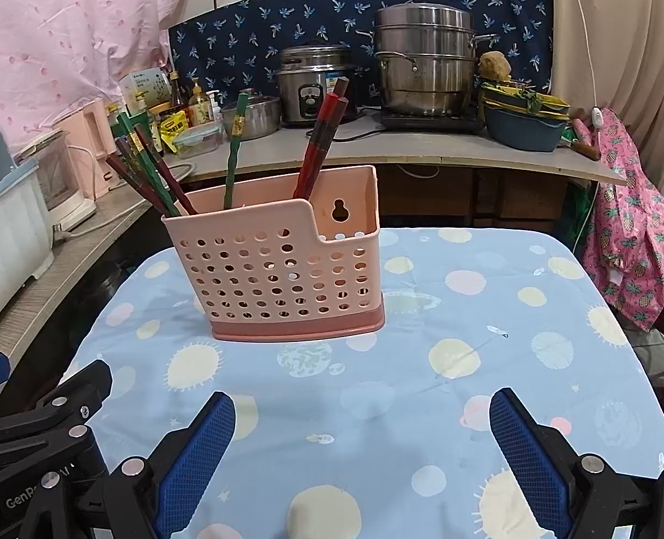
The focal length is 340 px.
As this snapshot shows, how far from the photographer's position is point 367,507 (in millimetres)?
186

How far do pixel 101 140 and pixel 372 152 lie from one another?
25.38 inches

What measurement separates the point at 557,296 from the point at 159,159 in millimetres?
425

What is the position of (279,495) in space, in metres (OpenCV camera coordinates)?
(-0.042, 0.160, 0.201)

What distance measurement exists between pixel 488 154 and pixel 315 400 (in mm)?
656

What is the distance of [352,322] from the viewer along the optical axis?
1.053ft

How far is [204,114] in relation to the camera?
1.045 metres

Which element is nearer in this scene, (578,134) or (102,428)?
(102,428)

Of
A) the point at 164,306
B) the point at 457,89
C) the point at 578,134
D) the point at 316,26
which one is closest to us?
the point at 164,306

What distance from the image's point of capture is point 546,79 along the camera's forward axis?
0.834 metres

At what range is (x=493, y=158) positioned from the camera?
648mm

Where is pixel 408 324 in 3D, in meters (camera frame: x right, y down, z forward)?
(0.075, 0.054, 0.322)

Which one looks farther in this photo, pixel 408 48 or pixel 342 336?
pixel 408 48

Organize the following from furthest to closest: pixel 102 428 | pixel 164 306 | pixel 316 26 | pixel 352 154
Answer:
pixel 316 26
pixel 352 154
pixel 164 306
pixel 102 428

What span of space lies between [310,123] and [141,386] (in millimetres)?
857

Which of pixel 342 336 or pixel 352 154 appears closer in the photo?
pixel 342 336

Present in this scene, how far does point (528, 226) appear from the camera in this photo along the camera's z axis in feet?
2.689

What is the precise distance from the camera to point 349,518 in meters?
0.181

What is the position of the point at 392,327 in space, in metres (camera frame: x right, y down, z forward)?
(0.059, 0.056, 0.323)

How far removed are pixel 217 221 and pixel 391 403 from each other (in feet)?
0.660

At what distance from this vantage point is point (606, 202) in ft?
2.233

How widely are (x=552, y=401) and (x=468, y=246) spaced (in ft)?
0.808

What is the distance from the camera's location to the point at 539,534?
0.139 metres
